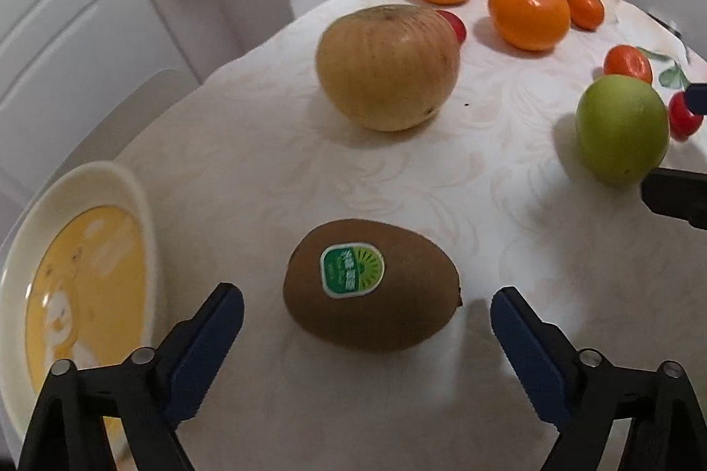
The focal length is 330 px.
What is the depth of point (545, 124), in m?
0.168
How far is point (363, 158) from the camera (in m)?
0.171
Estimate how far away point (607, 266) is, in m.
0.124
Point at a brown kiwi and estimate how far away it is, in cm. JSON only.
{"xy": [371, 285], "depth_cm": 10.3}
